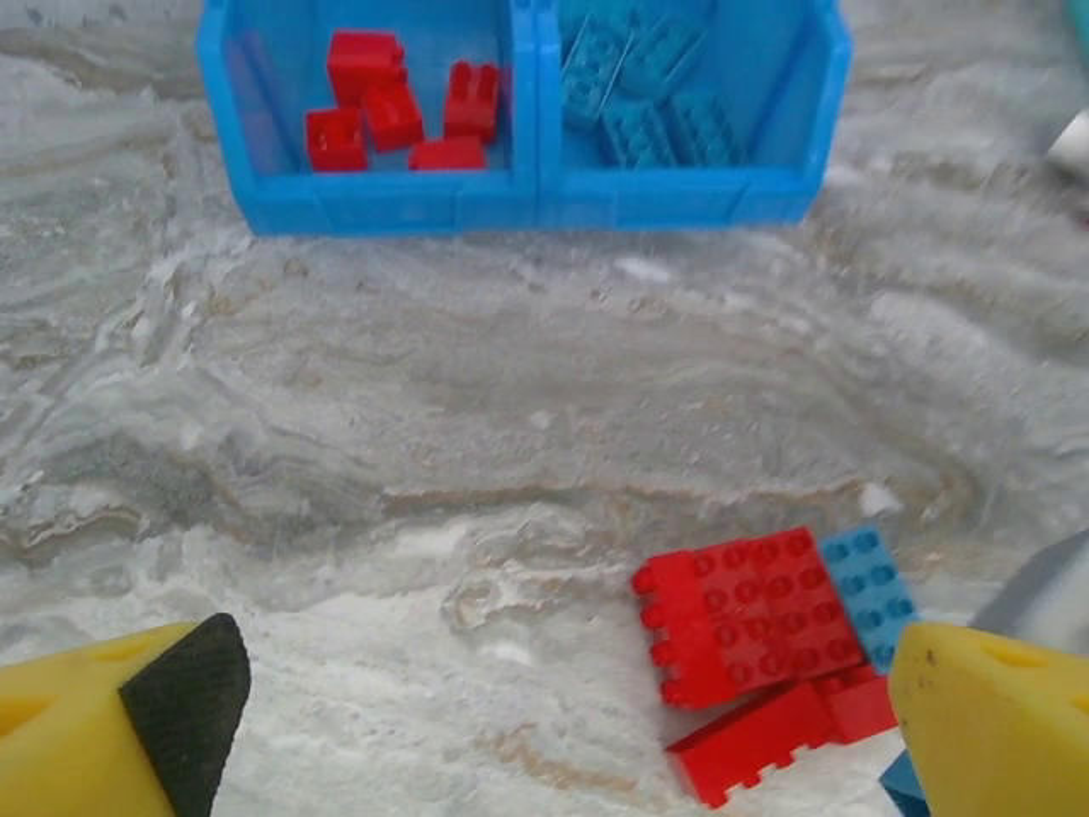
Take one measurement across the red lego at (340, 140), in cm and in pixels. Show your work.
Physical size ≈ 3.2 cm
Edge pixels: (307, 140), (363, 140)
Apparent size = 363 - 307 = 56 px
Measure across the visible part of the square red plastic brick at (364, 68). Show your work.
Physical size ≈ 4.5 cm
Edge pixels: (327, 68), (404, 68)
Apparent size = 404 - 327 = 77 px
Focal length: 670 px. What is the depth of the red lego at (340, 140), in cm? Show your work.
Depth = focal length × physical size / apparent size = 670 × 3.2 / 56 = 38.3 cm
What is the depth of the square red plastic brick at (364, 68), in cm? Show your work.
Depth = focal length × physical size / apparent size = 670 × 4.5 / 77 = 39.2 cm
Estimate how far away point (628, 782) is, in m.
0.285
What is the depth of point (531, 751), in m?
0.288
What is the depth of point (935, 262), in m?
0.408
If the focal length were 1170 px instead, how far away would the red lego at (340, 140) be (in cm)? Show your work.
Depth = focal length × physical size / apparent size = 1170 × 3.2 / 56 = 66.9 cm
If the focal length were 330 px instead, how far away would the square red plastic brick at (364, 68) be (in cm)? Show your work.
Depth = focal length × physical size / apparent size = 330 × 4.5 / 77 = 19.3 cm
